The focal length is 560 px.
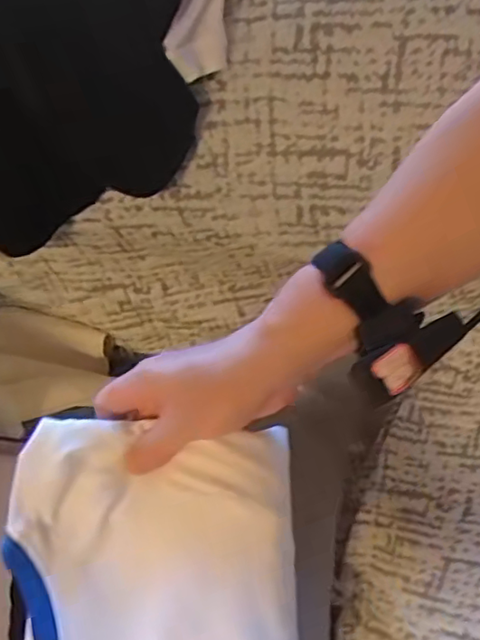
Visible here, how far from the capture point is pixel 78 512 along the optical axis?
35.6cm

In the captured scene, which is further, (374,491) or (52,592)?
(374,491)

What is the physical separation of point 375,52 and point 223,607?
445mm

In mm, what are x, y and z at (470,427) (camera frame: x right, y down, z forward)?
(250, 116, 566)

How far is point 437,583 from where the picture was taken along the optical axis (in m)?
0.50

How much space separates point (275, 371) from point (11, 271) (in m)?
0.45

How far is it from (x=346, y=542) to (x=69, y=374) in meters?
0.38

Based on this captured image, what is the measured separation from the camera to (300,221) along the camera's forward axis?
54.3 cm

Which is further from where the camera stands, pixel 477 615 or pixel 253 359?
pixel 477 615

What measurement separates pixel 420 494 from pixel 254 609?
297 mm

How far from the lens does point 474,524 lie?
508 mm

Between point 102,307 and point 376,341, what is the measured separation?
45.9 cm

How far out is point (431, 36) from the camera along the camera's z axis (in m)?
0.47

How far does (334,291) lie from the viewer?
1.064ft

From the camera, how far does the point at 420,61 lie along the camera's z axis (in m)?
0.48

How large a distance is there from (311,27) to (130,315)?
1.237 feet

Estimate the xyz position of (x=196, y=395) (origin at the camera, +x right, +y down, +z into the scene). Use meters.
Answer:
(-0.023, 0.045, 0.334)

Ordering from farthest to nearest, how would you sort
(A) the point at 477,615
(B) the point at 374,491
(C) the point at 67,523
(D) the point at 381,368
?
(B) the point at 374,491
(A) the point at 477,615
(C) the point at 67,523
(D) the point at 381,368

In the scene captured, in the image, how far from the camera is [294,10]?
0.49 m

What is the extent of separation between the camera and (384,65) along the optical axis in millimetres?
483

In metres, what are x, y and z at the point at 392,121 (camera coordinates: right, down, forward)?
(0.138, -0.174, 0.491)

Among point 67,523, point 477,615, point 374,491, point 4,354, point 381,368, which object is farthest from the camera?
point 4,354

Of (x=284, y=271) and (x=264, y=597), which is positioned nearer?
(x=264, y=597)
